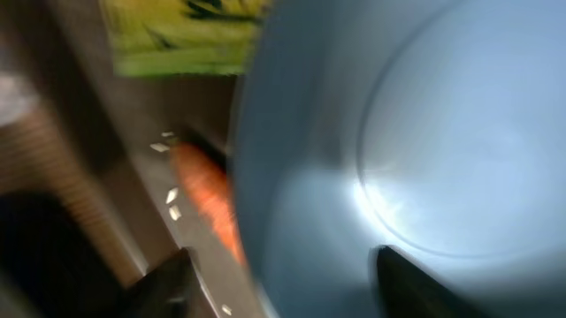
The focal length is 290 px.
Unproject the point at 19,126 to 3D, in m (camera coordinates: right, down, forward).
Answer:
(-0.110, -0.014, 0.118)

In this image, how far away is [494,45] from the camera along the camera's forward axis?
0.102 m

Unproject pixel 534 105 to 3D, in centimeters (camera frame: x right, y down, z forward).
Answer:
(9.8, -2.1, 11.1)

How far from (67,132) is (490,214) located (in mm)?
184

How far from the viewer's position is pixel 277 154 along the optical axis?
0.097 metres

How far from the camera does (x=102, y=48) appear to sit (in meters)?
0.107

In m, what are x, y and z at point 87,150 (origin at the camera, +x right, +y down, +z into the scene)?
(-0.084, -0.004, 0.121)

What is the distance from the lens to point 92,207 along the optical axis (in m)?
0.130

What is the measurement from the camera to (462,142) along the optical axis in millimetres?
112

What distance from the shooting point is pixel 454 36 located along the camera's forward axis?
98mm

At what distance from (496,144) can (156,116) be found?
0.453 ft

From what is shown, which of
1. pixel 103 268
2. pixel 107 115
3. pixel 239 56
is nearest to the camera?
pixel 239 56

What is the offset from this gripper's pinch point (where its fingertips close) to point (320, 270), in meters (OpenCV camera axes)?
(0.014, 0.008, 0.012)

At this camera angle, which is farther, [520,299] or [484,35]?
[520,299]

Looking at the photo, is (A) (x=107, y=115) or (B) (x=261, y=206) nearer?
(B) (x=261, y=206)

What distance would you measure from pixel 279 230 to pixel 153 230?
0.228 feet

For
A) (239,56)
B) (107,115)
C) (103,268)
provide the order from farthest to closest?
(103,268) > (107,115) > (239,56)

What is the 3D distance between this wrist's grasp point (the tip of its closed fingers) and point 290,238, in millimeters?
9

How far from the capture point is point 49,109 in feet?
0.377

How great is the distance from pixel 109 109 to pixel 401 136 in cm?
11.6

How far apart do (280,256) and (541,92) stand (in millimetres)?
117

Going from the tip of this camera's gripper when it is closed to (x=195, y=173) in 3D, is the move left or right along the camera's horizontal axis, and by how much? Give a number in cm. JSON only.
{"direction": "left", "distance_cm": 3.5}

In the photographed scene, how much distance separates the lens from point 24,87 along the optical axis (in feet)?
0.349

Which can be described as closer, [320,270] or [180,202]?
[320,270]

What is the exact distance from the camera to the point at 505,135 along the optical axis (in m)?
0.115

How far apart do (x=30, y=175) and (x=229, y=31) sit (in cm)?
11.1

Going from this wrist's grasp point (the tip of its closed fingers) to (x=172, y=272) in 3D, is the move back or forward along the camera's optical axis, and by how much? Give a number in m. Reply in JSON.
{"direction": "back", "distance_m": 0.020}
